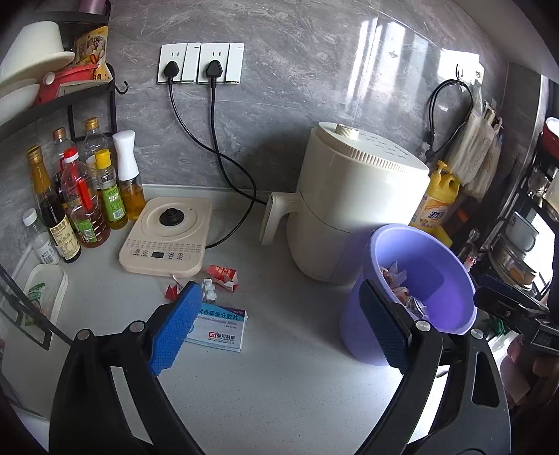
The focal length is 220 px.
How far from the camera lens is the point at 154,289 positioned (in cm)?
32.0

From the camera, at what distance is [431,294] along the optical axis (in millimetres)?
296

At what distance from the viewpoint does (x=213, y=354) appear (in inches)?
10.29

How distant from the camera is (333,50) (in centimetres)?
32.6

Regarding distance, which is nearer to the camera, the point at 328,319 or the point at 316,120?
the point at 328,319

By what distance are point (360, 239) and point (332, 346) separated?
0.584 ft

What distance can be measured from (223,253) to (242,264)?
4.7 centimetres

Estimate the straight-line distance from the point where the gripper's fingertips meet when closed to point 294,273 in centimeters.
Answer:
28.8

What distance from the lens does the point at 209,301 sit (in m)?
0.314

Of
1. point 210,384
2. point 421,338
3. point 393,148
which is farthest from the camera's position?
point 393,148

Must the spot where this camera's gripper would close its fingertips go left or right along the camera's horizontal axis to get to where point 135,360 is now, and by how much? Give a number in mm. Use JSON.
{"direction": "left", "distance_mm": 50}

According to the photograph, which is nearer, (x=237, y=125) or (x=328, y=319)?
(x=328, y=319)

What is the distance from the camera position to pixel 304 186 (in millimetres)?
364

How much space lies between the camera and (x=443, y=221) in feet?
1.851

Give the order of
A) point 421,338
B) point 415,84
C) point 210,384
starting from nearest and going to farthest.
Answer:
point 421,338
point 210,384
point 415,84

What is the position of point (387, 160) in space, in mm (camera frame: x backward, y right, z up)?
(-249, 143, 84)

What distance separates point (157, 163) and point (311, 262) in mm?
417

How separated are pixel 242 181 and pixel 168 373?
0.431 m

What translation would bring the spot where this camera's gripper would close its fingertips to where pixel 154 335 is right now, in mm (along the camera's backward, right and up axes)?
(66, -47, -7)

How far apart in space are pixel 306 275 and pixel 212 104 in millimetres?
386

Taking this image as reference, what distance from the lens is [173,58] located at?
11.55 inches

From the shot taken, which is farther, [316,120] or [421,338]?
[316,120]

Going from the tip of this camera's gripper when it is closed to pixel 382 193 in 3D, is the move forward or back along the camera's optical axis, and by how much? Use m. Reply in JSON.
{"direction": "forward", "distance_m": 0.144}

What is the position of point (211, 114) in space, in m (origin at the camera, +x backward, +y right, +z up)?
(-0.385, -0.137, 0.225)

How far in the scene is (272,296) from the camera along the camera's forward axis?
0.361 meters

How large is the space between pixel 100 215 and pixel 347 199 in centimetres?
48.0

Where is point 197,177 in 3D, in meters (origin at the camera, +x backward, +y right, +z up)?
(-0.484, -0.197, 0.114)
